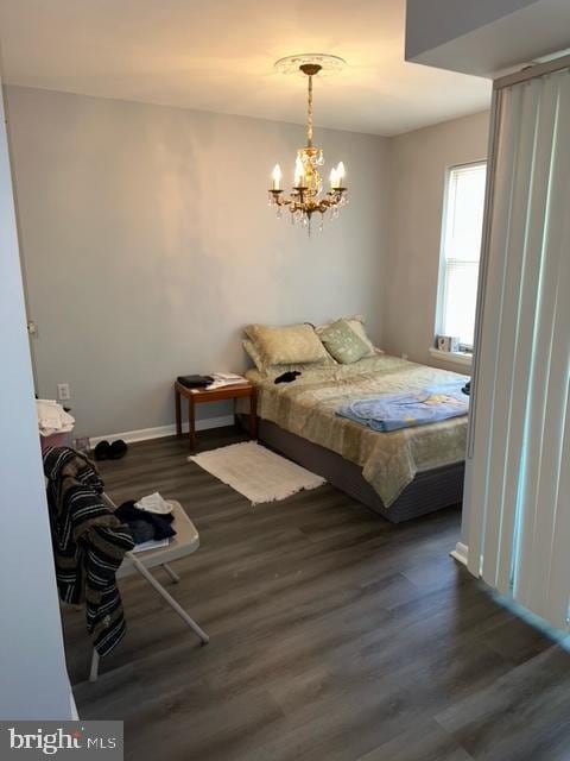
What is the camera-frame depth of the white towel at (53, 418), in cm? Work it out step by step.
Edges: (37, 420), (75, 420)
Actual size parallel to the image plane ≈ 21.4 cm
Size in pixels = 75 - 37 = 38 px
Focal length ≈ 530 px
Depth = focal length * actual size / size in pixels = 530 * 21.4 / 38 = 298.5 cm
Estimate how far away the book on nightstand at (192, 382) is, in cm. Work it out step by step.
Edges: (177, 382), (213, 379)
Actual size parallel to the image plane ≈ 29.4 cm
Size in pixels = sqrt((213 - 177)^2 + (382 - 379)^2) = 36 px
Depth = focal length * actual size / size in pixels = 530 * 29.4 / 36 = 432.8 cm
